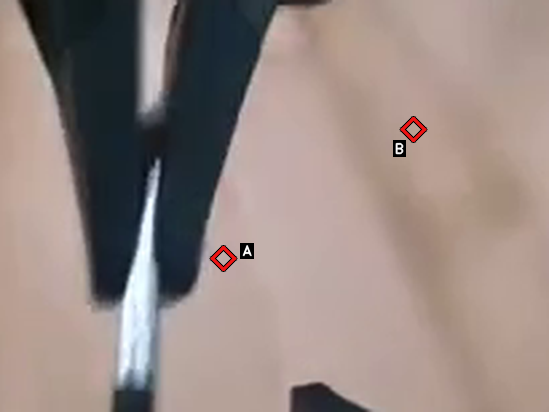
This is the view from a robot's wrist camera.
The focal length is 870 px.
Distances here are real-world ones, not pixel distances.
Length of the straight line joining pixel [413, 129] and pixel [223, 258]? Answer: 9.6 cm
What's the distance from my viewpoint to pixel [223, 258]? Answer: 26.8 cm
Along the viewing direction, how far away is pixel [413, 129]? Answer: 32.9 cm
